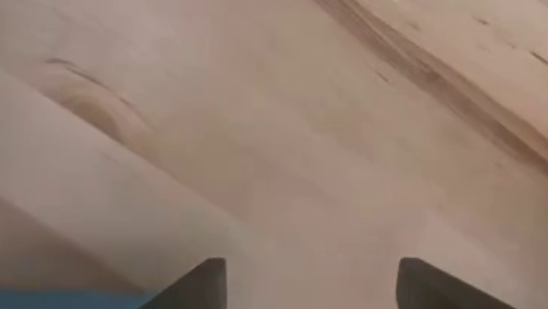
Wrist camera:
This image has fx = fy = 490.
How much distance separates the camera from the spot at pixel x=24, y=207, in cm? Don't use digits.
eighteen centimetres
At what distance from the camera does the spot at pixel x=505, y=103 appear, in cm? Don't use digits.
twenty centimetres
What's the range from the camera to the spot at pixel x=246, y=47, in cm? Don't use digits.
nineteen centimetres
